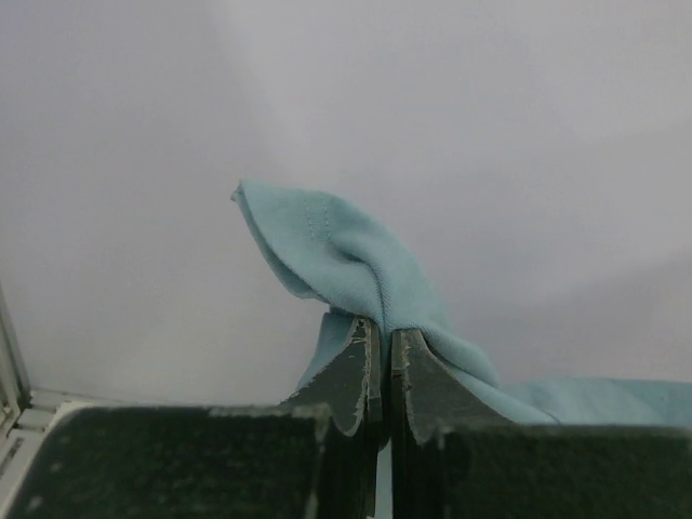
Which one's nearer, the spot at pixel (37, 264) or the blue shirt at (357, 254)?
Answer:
the blue shirt at (357, 254)
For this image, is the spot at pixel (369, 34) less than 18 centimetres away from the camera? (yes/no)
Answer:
no
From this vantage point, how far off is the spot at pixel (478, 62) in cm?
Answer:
37.6 centimetres
